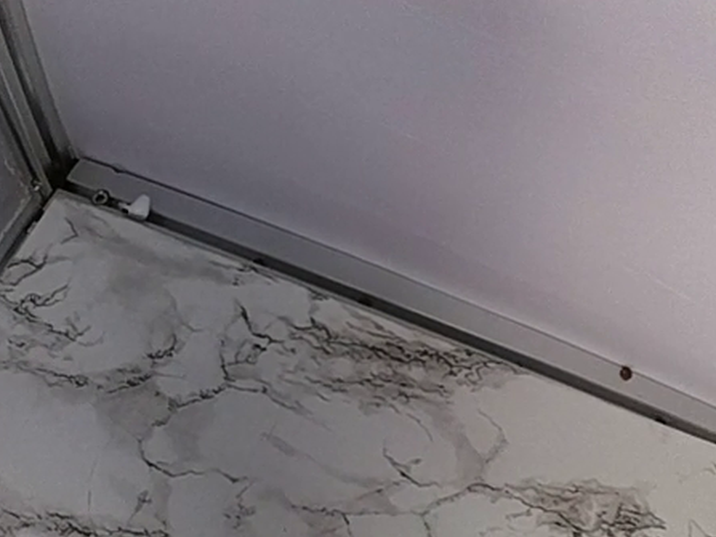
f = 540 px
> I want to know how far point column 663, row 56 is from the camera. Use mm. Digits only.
169
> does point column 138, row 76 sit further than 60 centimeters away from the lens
no
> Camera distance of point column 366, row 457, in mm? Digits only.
268
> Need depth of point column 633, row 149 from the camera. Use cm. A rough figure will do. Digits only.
21
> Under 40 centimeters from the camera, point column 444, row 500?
yes
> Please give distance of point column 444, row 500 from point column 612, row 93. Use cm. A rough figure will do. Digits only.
21
